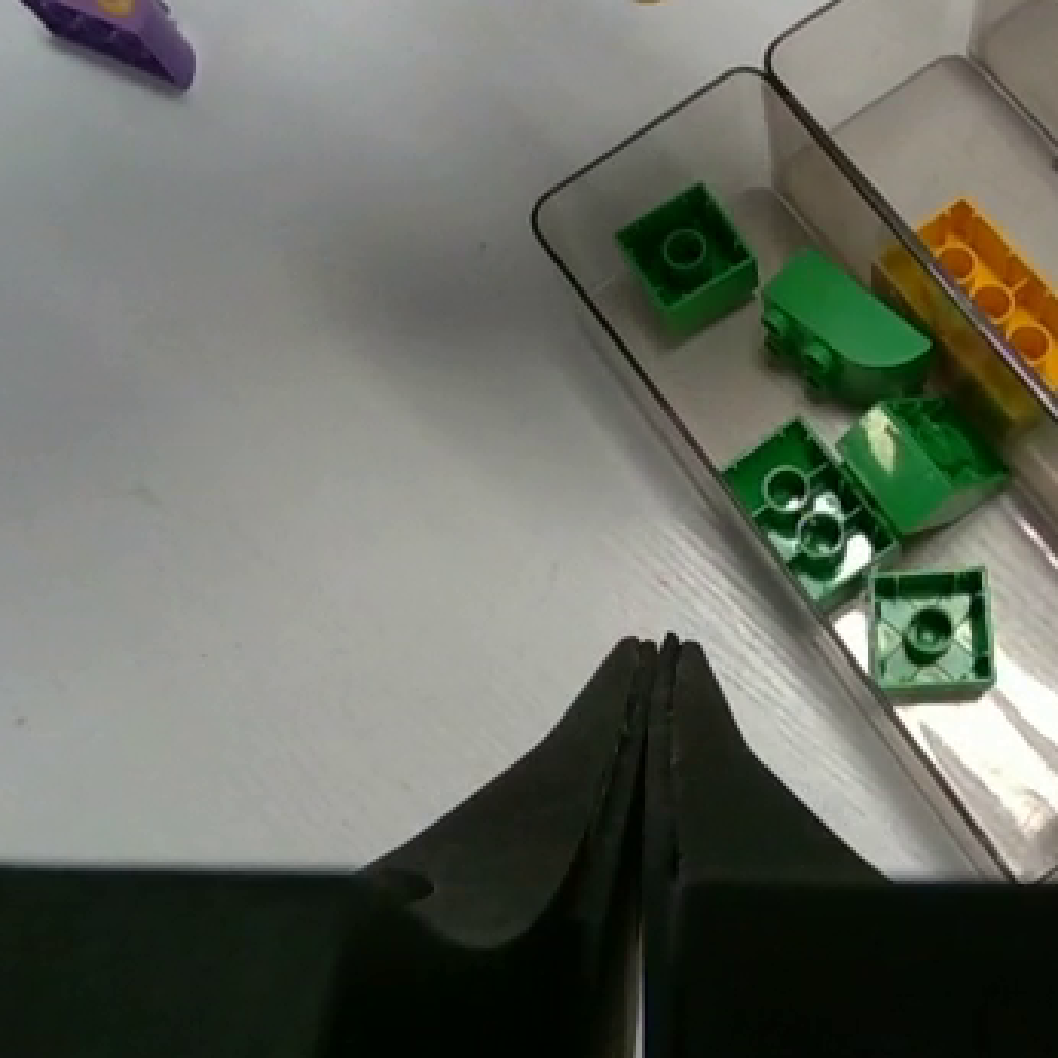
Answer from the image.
If you cut out the small green brick seen at (686,252) and the purple brick seen at (93,1) and pasted them in a row reversing their left-to-right order, which would be leftmost, the small green brick seen at (686,252) or the purple brick seen at (93,1)?
Answer:
The small green brick
A tool is carried from the curved green brick seen at (848,344) straight over to the purple brick seen at (93,1). Does it head left or right in the picture?
Answer:
Left
Measuring in pixels up from the bottom edge of the photo, is the purple brick seen at (93,1) at a greater height than the small green brick seen at (686,252)?
Answer:
Yes
If the small green brick seen at (686,252) were moved slightly leftward in the frame, would it get farther from the curved green brick seen at (848,344) in the image?
Answer:
Yes
